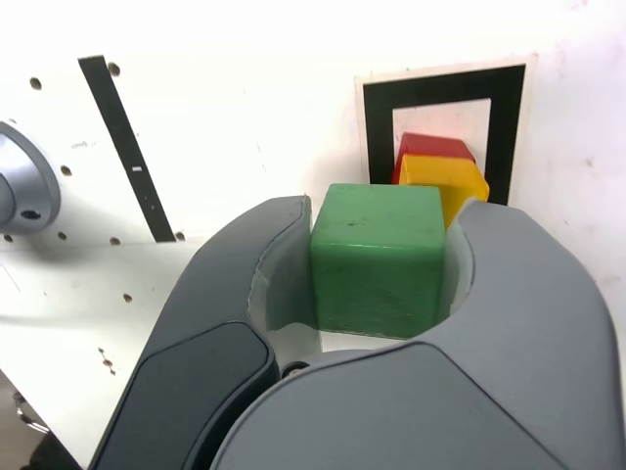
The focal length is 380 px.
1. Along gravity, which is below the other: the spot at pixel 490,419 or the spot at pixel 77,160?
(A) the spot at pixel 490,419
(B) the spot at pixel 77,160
(B)
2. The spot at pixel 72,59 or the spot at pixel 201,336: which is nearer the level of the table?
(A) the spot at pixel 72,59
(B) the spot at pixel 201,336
(A)
